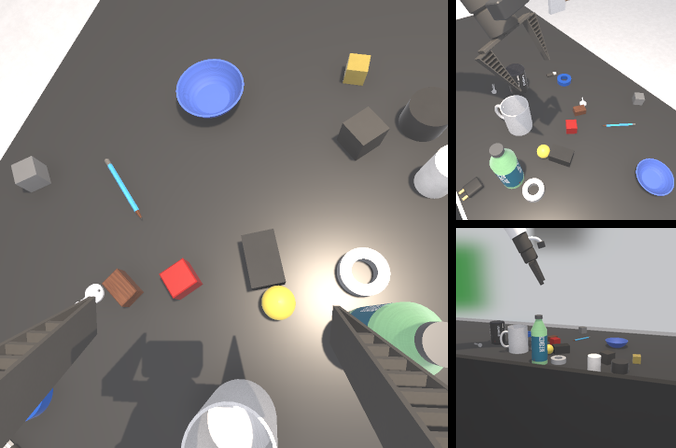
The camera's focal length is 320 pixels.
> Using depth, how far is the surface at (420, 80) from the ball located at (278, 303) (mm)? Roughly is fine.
407
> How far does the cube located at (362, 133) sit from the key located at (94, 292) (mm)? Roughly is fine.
434
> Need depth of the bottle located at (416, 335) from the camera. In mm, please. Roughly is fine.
230
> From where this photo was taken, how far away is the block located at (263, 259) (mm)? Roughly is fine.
408
